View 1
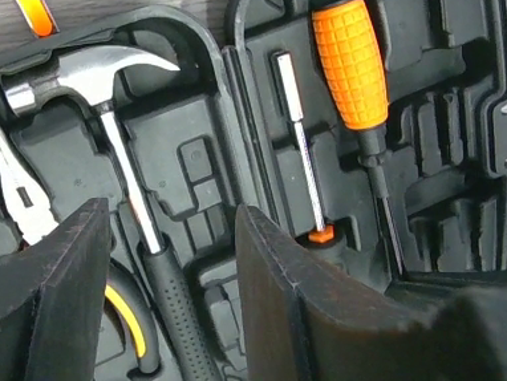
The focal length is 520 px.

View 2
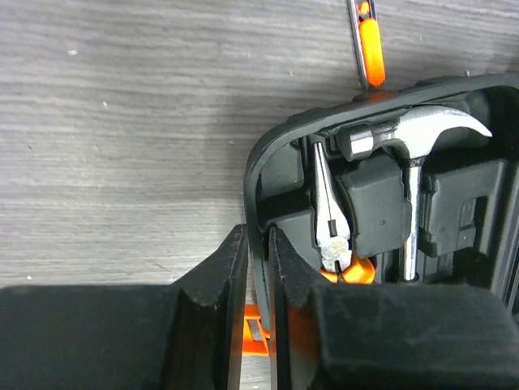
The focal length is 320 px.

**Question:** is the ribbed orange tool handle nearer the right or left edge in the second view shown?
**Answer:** right

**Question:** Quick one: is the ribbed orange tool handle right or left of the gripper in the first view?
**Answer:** right

